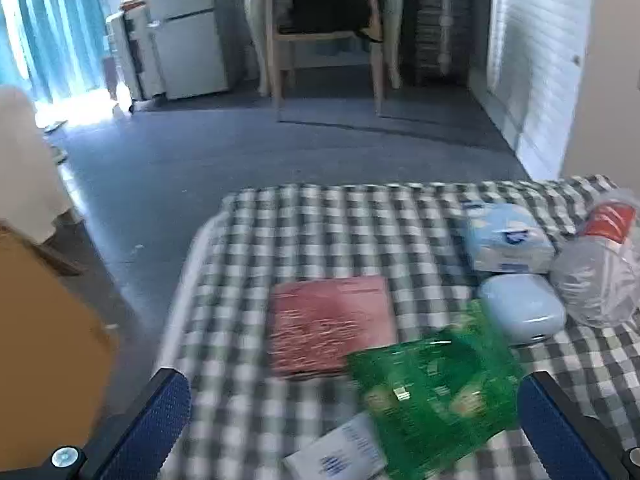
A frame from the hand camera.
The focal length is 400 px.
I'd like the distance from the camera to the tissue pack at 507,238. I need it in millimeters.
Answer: 226 mm
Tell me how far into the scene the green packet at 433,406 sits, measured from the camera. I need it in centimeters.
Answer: 16.5 cm
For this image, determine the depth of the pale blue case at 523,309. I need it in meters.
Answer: 0.210 m
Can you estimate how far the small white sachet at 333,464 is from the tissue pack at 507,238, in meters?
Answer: 0.160 m
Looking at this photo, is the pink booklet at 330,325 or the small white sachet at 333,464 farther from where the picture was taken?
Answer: the pink booklet
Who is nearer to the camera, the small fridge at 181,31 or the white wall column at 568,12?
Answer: the white wall column
